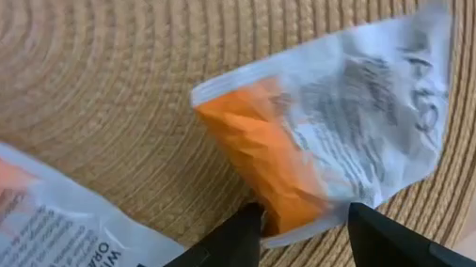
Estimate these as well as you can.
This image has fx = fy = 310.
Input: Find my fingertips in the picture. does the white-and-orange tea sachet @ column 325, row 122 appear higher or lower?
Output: higher
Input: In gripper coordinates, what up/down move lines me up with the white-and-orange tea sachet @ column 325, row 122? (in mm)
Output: 33 up
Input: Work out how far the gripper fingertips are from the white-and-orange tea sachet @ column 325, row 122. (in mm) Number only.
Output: 34
